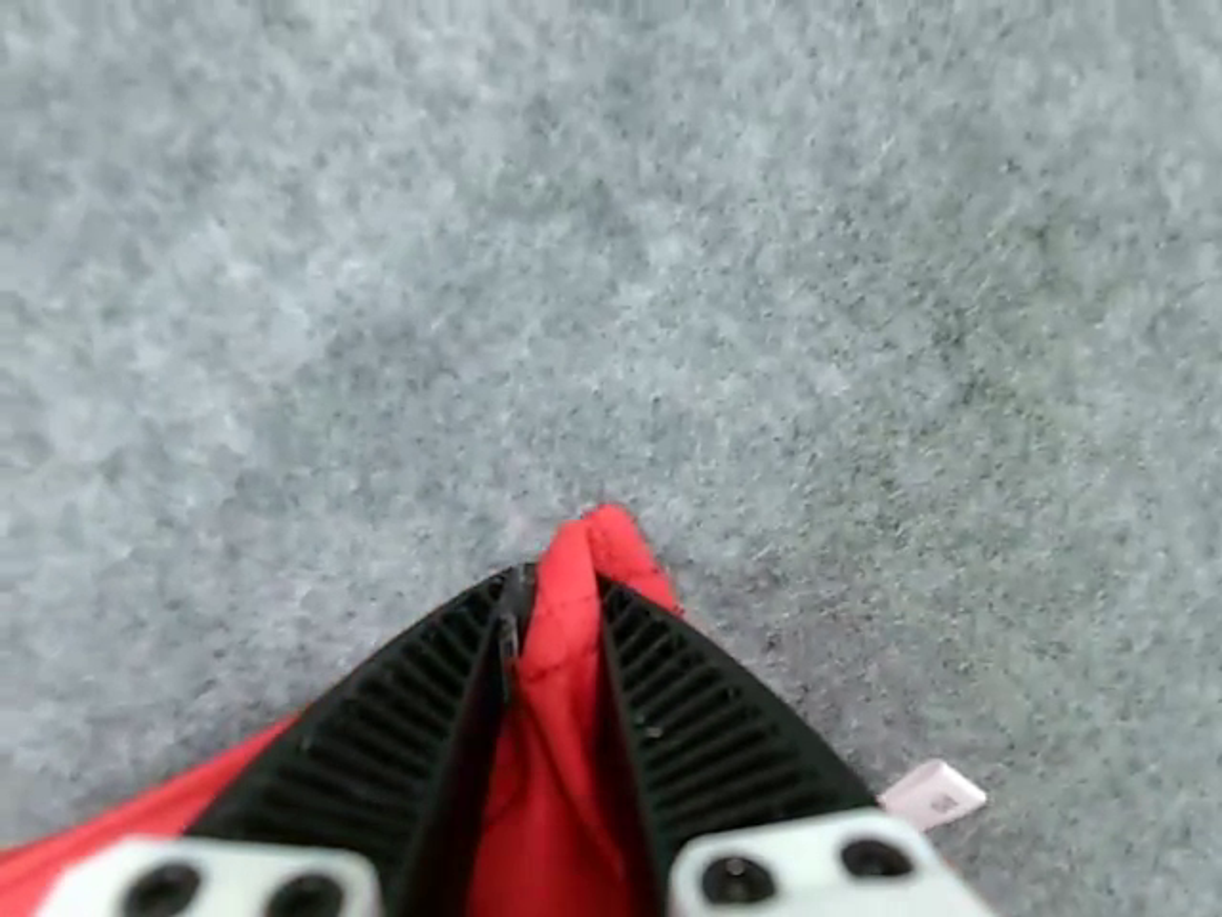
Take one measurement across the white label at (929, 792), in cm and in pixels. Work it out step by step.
True size ~ 1.0 cm
Opposite edges: (916, 766), (944, 822)
Size in the image = sqrt((944 - 916)**2 + (822 - 766)**2) = 63 px
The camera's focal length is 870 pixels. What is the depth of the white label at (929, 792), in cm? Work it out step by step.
Depth = focal length * true size / size in the image = 870 * 1.0 / 63 = 13.8 cm
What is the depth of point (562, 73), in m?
0.12
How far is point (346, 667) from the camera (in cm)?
13.2
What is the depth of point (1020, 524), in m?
0.15
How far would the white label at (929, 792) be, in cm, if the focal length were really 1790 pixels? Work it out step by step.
Depth = focal length * true size / size in the image = 1790 * 1.0 / 63 = 28.4 cm
